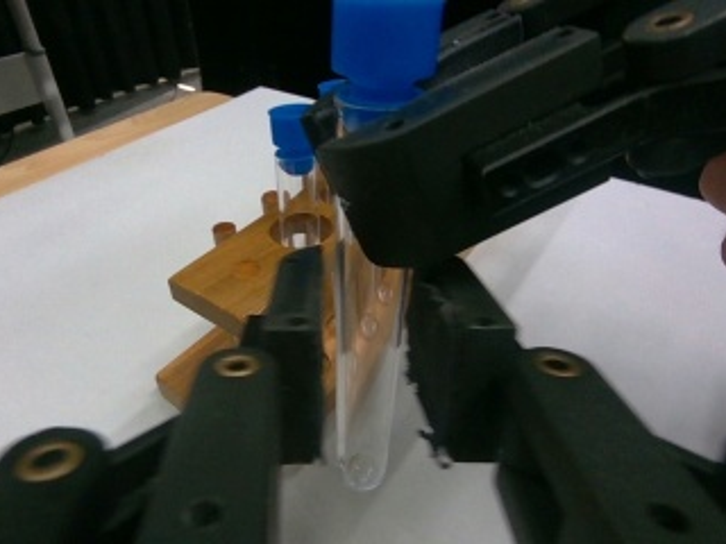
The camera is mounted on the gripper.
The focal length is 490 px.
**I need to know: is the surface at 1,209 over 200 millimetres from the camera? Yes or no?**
Yes

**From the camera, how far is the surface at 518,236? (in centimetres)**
32.6

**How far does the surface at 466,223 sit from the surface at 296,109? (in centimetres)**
9.7

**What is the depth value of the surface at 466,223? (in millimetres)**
78

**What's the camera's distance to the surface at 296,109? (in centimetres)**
15.6

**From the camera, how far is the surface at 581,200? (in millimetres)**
363

